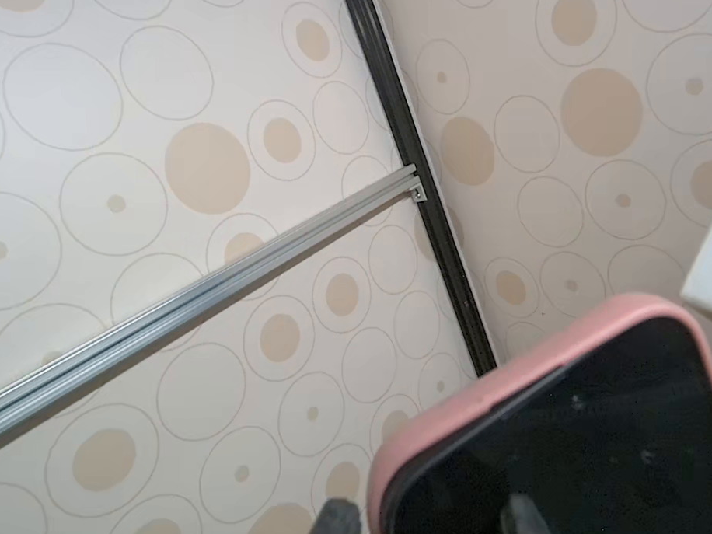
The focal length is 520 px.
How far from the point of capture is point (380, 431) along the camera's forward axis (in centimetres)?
81.9

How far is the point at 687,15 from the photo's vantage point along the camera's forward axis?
501 millimetres

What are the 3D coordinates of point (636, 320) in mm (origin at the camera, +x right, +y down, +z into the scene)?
(55, 10, 96)

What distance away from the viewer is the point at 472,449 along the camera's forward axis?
96 mm

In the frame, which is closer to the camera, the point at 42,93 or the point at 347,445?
the point at 42,93

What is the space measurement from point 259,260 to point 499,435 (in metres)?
0.61

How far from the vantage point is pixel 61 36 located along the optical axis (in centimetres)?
58.4

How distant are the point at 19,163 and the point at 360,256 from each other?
0.42m

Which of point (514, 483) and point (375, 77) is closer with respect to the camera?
point (514, 483)

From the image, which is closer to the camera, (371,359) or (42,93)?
(42,93)

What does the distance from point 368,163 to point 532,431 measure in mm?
748

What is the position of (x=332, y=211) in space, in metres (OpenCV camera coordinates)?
(-0.029, -0.077, 0.763)

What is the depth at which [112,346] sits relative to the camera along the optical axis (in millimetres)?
592

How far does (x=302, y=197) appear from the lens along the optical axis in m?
0.75

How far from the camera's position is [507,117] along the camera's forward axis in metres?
0.71

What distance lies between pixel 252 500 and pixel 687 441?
66.6 cm

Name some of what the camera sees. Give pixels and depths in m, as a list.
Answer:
- phone (590,488): 0.102 m

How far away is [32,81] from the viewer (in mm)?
568
